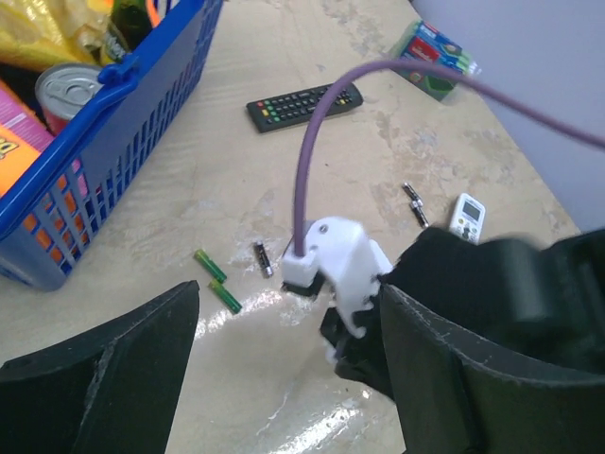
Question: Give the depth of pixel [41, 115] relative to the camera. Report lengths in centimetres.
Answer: approx. 36 centimetres

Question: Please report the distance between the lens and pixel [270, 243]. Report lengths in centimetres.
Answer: approx. 44 centimetres

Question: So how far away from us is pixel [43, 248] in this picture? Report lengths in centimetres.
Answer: approx. 25 centimetres

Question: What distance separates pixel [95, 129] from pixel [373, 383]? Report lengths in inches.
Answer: approx. 10 inches

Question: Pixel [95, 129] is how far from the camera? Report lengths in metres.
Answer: approx. 0.21 metres

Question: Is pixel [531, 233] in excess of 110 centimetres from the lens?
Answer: nope

